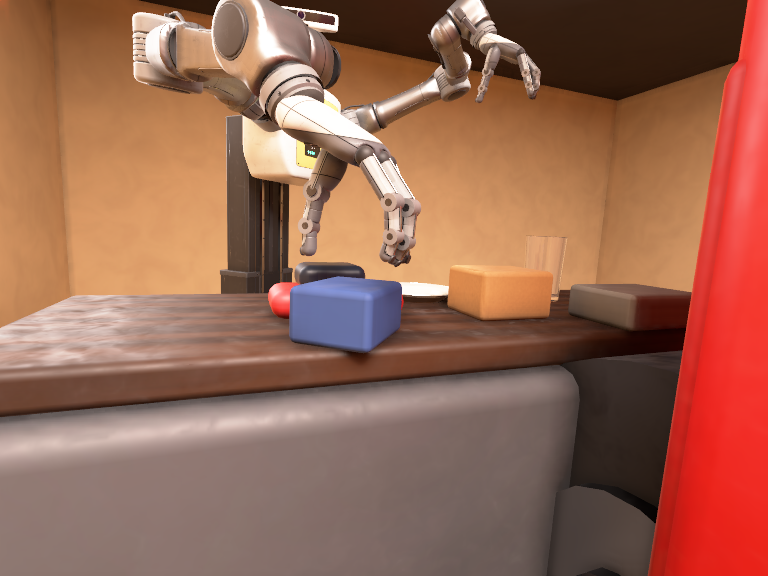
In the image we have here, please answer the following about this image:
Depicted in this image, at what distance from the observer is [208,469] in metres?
0.334

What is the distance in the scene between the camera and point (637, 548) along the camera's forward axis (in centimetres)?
38.2

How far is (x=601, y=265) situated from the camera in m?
6.117

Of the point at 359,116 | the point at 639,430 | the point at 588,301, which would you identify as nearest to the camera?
the point at 639,430

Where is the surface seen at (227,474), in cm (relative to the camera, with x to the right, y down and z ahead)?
(-13.4, 16.0, 34.1)

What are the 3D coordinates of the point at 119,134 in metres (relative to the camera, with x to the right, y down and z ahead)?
(-2.557, -1.484, 3.842)

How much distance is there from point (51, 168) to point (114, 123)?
2.282ft

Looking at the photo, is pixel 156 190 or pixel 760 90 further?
pixel 156 190

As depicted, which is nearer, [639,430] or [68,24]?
[639,430]

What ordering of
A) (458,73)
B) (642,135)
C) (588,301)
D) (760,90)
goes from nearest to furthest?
(760,90) → (588,301) → (458,73) → (642,135)

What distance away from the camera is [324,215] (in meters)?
4.628

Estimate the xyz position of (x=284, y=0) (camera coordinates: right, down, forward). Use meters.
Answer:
(-0.909, -2.627, 3.631)

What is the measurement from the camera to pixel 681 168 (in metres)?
5.004

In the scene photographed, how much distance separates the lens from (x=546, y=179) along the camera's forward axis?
18.425ft

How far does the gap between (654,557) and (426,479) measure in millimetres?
207

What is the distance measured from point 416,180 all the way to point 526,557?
15.677 feet

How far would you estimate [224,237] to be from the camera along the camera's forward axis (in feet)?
14.098

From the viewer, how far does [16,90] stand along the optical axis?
297.8 cm

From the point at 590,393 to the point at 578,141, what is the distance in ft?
20.505

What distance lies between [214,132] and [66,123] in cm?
126.9

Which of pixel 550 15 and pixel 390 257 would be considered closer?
pixel 390 257

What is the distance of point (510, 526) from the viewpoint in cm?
46.3

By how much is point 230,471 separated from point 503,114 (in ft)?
18.781
